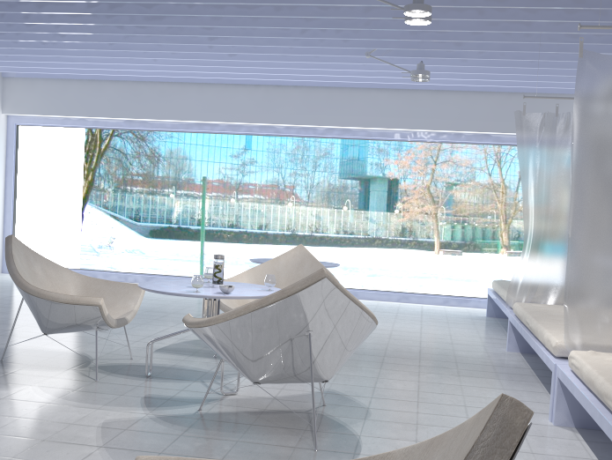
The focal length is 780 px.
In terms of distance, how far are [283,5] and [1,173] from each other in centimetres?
538

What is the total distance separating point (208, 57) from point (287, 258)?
307 centimetres

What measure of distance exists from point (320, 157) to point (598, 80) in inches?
283

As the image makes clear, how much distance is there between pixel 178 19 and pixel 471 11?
2.36m

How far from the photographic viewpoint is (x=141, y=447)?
313cm

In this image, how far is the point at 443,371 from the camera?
201 inches

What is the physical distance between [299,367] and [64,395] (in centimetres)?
129

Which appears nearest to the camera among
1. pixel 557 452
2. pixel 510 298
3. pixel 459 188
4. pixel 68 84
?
pixel 557 452

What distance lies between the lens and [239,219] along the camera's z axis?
1111cm

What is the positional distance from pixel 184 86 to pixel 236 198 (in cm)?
220

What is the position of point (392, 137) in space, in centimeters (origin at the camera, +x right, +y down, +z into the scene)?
(100, -108, 915)

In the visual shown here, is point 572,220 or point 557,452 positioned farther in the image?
point 572,220

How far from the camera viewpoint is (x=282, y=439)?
132 inches

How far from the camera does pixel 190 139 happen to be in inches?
441

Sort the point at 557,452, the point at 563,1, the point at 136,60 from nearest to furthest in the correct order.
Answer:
the point at 557,452, the point at 563,1, the point at 136,60

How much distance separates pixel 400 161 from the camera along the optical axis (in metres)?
10.8

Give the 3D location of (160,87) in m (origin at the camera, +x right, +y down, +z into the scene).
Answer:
(-1.74, -1.70, 9.42)

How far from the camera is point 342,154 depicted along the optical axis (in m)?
10.9

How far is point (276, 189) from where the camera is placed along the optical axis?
1103cm

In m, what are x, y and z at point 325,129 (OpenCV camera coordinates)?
(0.23, -1.19, 9.27)

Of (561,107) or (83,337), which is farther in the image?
(561,107)

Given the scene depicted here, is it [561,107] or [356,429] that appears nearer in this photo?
[356,429]

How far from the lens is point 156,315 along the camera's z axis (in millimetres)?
6887
